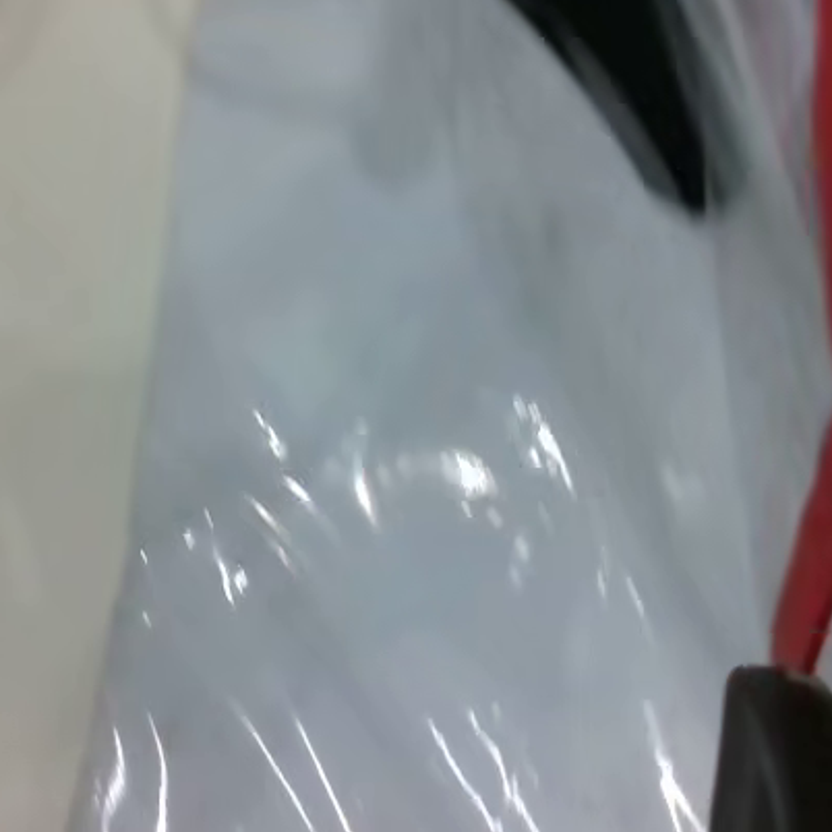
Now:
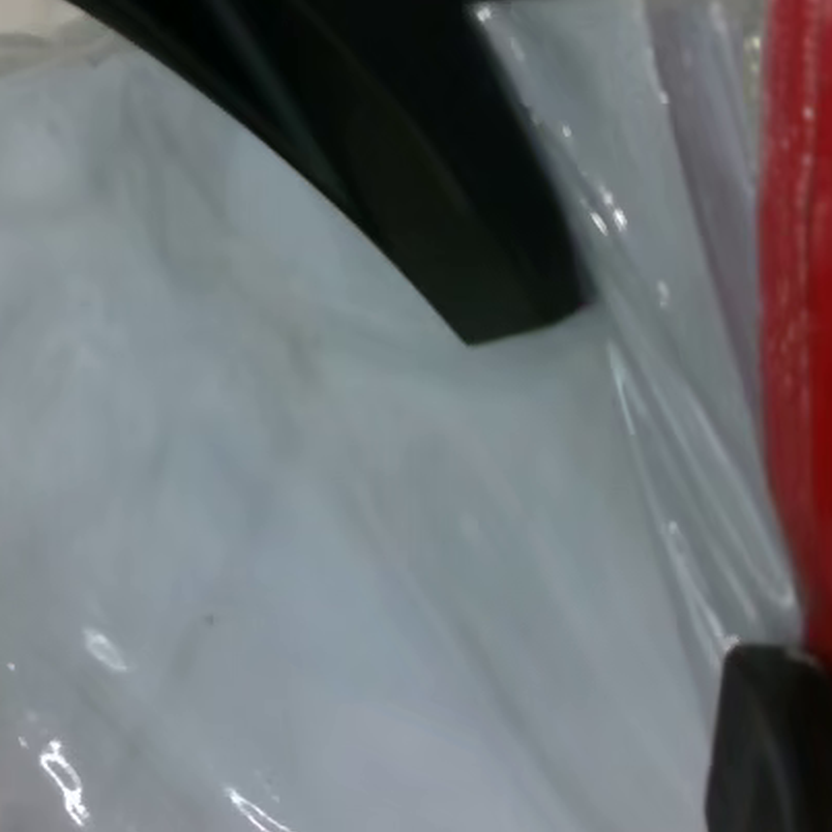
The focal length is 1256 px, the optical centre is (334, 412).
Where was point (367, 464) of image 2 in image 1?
[557, 341]
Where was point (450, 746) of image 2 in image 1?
[626, 629]
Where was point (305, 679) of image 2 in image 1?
[478, 553]
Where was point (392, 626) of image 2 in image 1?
[572, 506]
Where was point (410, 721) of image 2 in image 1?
[586, 602]
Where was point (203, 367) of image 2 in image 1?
[391, 235]
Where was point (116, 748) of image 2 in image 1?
[283, 607]
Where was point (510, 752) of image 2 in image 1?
[689, 640]
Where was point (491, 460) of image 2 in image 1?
[692, 343]
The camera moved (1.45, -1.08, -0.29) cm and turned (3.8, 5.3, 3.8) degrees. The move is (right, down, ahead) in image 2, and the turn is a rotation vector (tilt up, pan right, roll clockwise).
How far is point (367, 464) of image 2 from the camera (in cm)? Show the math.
Match in image 1: (557, 341)
Lens distortion: small
With the camera's turn undone = (557, 341) rotated by (-3.8, -5.3, -3.8) degrees = (436, 414)
Parallax in x = 436 − 367 = 69 px
Pixels from centre = 436 − 334 = 102 px
Depth = (focal length × move right − pixels from centre × move ahead) / parallax = (1256 × 1.45 − 102 × (-0.29)) / 69 = (1821.2 − (-29.58)) / 69 = 1850.78 / 69 = 26.8 cm
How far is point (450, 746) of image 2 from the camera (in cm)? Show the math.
Match in image 1: (626, 629)
Lens distortion: small
With the camera's turn undone = (626, 629) rotated by (-3.8, -5.3, -3.8) degrees = (525, 695)
Parallax in x = 525 − 450 = 75 px
Pixels from centre = 525 − 334 = 191 px
Depth = (focal length × move right − pixels from centre × move ahead) / parallax = (1256 × 1.45 − 191 × (-0.29)) / 75 = (1821.2 − (-55.39)) / 75 = 1876.59 / 75 = 25.0 cm
